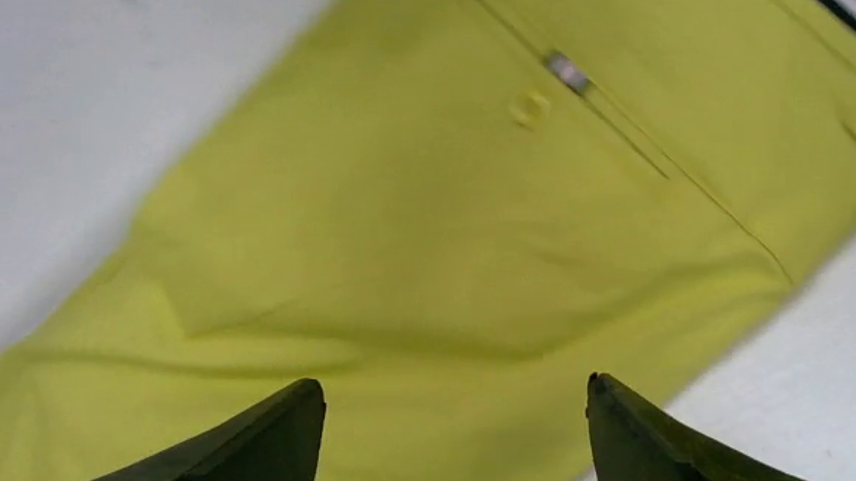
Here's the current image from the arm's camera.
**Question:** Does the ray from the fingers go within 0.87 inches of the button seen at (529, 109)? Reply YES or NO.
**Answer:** NO

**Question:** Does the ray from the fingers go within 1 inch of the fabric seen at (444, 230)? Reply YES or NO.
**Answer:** NO

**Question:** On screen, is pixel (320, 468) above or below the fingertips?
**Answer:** below

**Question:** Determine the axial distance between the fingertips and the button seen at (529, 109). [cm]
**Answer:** 16.2

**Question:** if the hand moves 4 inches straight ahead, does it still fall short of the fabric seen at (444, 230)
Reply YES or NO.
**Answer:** YES

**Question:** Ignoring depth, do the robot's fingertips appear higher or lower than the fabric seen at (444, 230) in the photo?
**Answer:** lower

